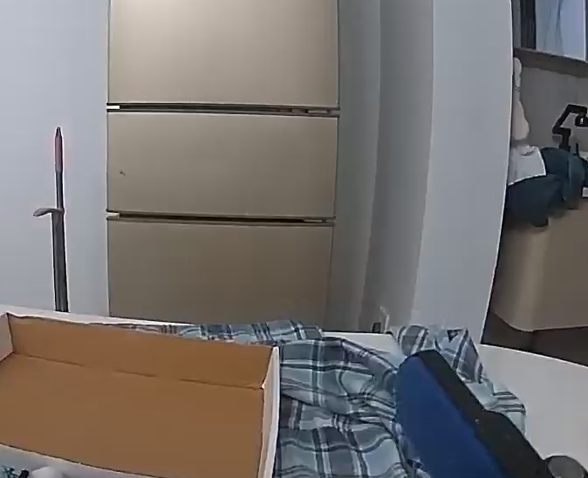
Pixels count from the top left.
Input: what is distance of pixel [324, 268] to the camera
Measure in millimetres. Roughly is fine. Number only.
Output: 1270
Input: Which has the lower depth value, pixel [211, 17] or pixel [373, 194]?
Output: pixel [211, 17]
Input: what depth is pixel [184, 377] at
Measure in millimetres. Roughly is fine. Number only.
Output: 433
